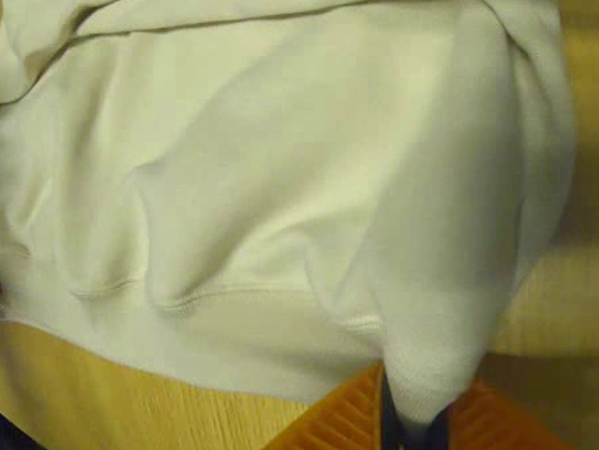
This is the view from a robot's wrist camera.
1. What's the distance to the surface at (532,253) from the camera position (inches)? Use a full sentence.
Seen from the camera, the surface at (532,253) lies at a depth of 4.9 inches.
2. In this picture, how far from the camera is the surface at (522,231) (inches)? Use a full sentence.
From the lens, the surface at (522,231) is about 4.8 inches away.
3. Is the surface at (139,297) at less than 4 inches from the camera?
no
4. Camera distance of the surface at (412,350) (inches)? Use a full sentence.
The surface at (412,350) is at a depth of 5.0 inches.
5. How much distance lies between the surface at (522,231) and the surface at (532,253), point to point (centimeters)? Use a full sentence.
The estimated distance from the surface at (532,253) to the surface at (522,231) is 1.0 centimeters.
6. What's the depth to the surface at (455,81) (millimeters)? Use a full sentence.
The surface at (455,81) appears at a camera distance of 132 millimeters.
